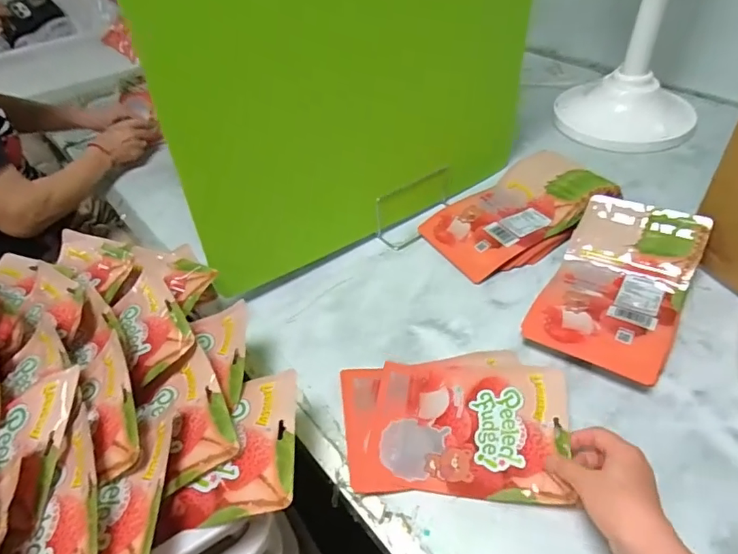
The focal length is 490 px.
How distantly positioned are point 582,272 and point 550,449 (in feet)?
0.985

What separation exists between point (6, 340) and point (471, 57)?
73.9 cm

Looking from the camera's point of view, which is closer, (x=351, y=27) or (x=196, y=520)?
(x=196, y=520)

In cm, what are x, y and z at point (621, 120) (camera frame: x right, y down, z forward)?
(51.4, -31.9, 100.4)

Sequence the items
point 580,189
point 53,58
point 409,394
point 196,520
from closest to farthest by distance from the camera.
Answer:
point 196,520 → point 409,394 → point 580,189 → point 53,58

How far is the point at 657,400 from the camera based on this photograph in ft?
1.917

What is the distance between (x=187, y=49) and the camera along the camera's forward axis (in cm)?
50.8

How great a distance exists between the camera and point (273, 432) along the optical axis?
46.7 centimetres

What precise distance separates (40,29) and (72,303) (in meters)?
1.554

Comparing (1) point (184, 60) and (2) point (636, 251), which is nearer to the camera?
(1) point (184, 60)

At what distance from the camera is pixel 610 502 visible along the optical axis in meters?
0.419

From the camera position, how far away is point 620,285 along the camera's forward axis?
26.73 inches

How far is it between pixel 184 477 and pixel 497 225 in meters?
0.563

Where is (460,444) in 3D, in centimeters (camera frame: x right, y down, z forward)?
(10.3, 18.8, 55.5)

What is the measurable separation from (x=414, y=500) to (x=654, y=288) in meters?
0.423

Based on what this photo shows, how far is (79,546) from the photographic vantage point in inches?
14.83

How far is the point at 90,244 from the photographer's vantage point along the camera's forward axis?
0.719m

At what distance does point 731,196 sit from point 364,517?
603 mm

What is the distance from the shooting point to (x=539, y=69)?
3.982ft

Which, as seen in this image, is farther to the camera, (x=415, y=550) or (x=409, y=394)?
(x=409, y=394)

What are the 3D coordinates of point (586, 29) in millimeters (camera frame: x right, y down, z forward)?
(556, -633, 1260)

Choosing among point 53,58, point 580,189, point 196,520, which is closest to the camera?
point 196,520

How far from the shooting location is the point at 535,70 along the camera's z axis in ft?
3.967
